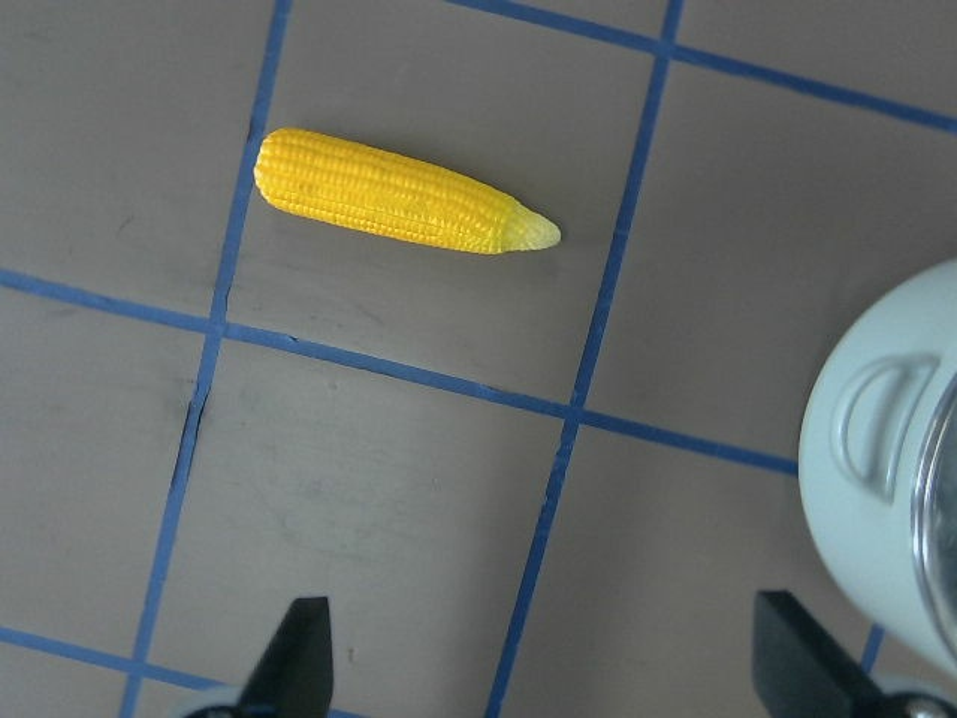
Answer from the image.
**Would you say the lid seen at (935,497) is less than 20 inches from the gripper's fingertips?
A) No B) Yes**
B

**Camera view: the corn seen at (314,175) left or right of the gripper?
A) left B) right**
A

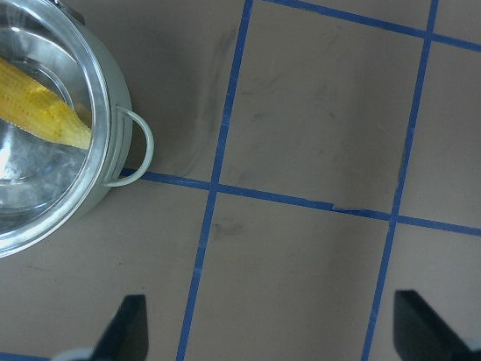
**Would you say the lid seen at (33,117) is less than 8.1 inches from the gripper's fingertips?
A) No B) Yes**
A

**Camera view: the corn seen at (16,97) left or right of the gripper?
A) right B) left**
B

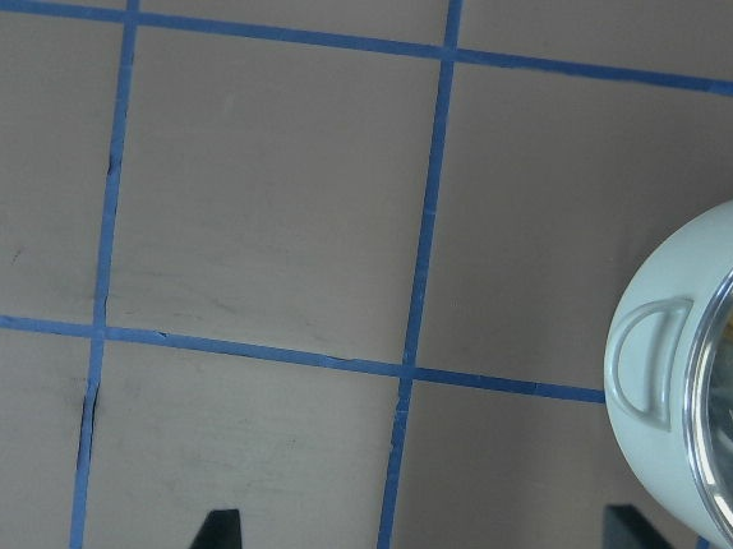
**Would you say the lid seen at (729,415) is less than 30 inches from the gripper's fingertips?
A) Yes B) No**
A

